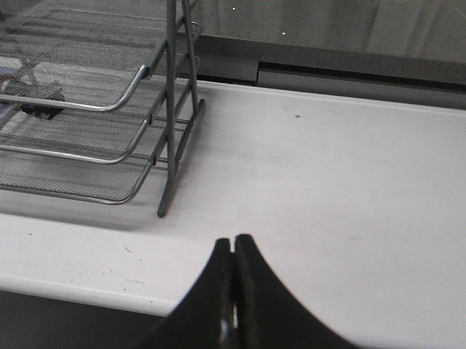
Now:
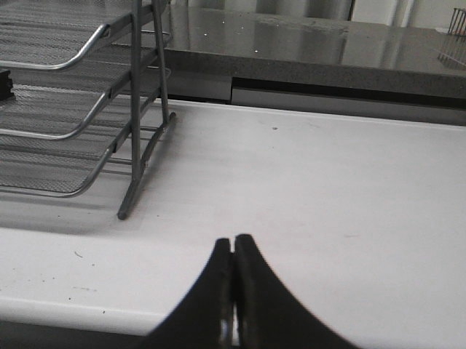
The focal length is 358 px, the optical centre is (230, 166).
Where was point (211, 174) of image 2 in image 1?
[236, 169]
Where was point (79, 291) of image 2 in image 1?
[131, 283]
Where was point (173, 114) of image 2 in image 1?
[202, 101]
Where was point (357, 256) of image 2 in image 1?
[358, 258]
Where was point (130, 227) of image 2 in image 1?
[168, 224]
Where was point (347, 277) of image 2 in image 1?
[347, 278]
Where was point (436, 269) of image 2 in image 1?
[425, 273]
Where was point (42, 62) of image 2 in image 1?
[94, 101]
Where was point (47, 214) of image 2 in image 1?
[100, 210]
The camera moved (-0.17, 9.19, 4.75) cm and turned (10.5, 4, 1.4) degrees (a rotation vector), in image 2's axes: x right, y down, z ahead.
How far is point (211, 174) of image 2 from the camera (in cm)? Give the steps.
Match in image 1: (236, 169)
Lens distortion: small
With the camera's turn undone = (236, 169) rotated by (-10.5, -4, -1.4) degrees = (212, 236)
Shift in y = 236 - 174 = 62 px
Pixels from centre = 236 - 166 = 70 px
Depth = (focal length * move down - pixels from centre * move ahead) / shift = (358 * 9.19 - 70 * 4.75) / 62 = (3290.02 - 332.5) / 62 = 2957.52 / 62 = 47.7 cm
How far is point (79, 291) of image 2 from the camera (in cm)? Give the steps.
Match in image 1: (131, 283)
Lens distortion: small
With the camera's turn undone = (131, 283) rotated by (-10.5, -4, -1.4) degrees = (98, 368)
Shift in y = 368 - 291 = 77 px
Pixels from centre = 368 - 166 = 202 px
Depth = (focal length * move down - pixels from centre * move ahead) / shift = (358 * 9.19 - 202 * 4.75) / 77 = (3290.02 - 959.5) / 77 = 2330.52 / 77 = 30.3 cm
